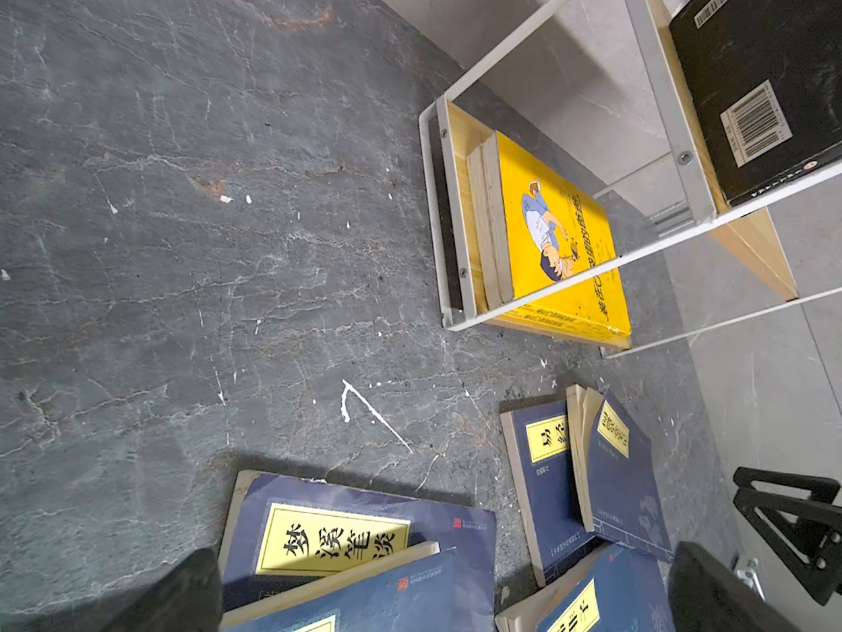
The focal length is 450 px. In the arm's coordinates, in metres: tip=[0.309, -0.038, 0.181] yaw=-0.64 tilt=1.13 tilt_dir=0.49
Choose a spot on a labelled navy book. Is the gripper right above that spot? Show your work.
Labelled navy book: pixel (617, 486)
Going straight down, the gripper lands at: (191, 583)
Offset right in the image ≈ 0.367 m
Offset up in the image ≈ 0.074 m
Image right, in the arm's axes = (cos(yaw), sin(yaw)) = (cos(-0.64), sin(-0.64)) = (0.802, -0.597)
Image up, in the arm's axes = (-sin(yaw), cos(yaw)) = (0.597, 0.802)
Move = offset right × image right + offset up × image up = 0.367 × (0.802, -0.597) + 0.074 × (0.597, 0.802) = (0.339, -0.160) m
New position = tip + move = (0.309, -0.038) + (0.339, -0.160) = (0.648, -0.198) m
Distance to move = √(0.339² + (-0.160)²) = 0.375 m
Lined up (within 0.02 m)? 0.375 ≥ 0.02, so no
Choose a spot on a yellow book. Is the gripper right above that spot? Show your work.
Yellow book: pixel (545, 236)
Going straight down, the gripper lands at: (191, 583)
Offset right in the image ≈ 0.217 m
Offset up in the image ≈ 0.255 m
Image right, in the arm's axes = (cos(yaw), sin(yaw)) = (cos(-0.64), sin(-0.64)) = (0.802, -0.597)
Image up, in the arm's axes = (-sin(yaw), cos(yaw)) = (0.597, 0.802)
Move = offset right × image right + offset up × image up = 0.217 × (0.802, -0.597) + 0.255 × (0.597, 0.802) = (0.326, 0.075) m
New position = tip + move = (0.309, -0.038) + (0.326, 0.075) = (0.635, 0.037) m
Distance to move = √(0.326² + 0.075²) = 0.335 m
Lined up (within 0.02 m)? 0.335 ≥ 0.02, so no
